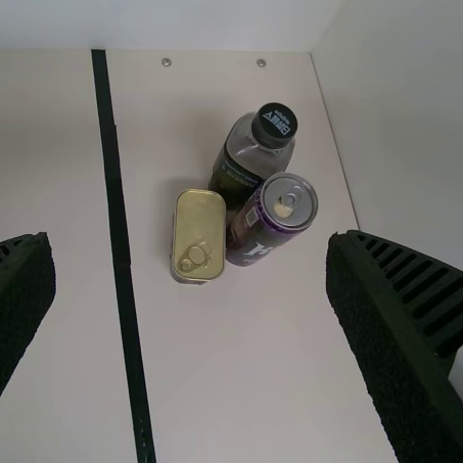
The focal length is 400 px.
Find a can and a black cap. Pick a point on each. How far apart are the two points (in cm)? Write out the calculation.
Can: pixel (281, 210), depth ~ 35.2 cm
Black cap: pixel (274, 126), depth ~ 35.9 cm
Offset across the image ~ 7.5 cm
Depth offset = 35.9 - 35.2 = 0.7 cm
Total distance = sqrt(offset across the image**2 + depth offset**2) = sqrt(7.5**2 + 0.7**2) = 7.5 cm
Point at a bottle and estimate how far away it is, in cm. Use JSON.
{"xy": [258, 148], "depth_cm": 37.9}
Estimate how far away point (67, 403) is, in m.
0.396
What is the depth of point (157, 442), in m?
0.403
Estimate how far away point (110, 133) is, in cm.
49.9
